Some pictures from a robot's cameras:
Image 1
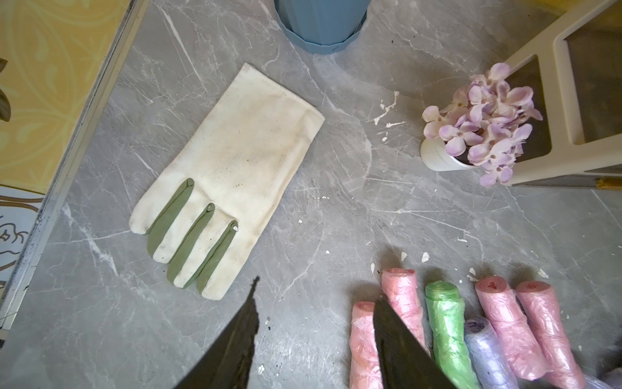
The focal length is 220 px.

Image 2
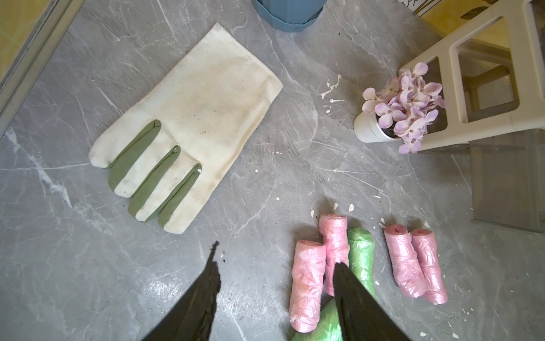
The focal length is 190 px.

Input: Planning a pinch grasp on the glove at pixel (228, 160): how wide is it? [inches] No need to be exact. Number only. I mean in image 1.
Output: 5
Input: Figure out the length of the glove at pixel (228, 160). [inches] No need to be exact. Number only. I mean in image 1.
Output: 10
